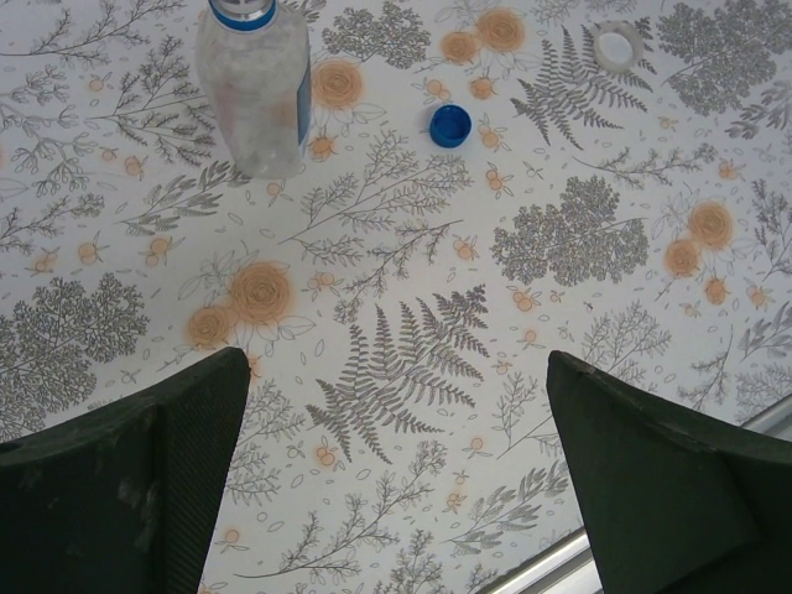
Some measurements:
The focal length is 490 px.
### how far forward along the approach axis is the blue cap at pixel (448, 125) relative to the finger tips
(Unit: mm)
Approx. 263 mm.

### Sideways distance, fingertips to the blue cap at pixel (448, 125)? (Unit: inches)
Right by 1.6 in.

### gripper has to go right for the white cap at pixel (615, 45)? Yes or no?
Yes.

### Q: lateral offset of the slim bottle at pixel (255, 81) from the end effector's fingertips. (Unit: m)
Left by 0.071 m.

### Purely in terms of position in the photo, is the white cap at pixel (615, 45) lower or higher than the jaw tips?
Higher.

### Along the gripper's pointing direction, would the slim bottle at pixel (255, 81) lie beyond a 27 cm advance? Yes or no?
No.

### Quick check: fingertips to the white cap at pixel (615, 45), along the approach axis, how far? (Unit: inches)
Approx. 13.8 in.

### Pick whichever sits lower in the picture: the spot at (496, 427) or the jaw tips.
The spot at (496, 427).

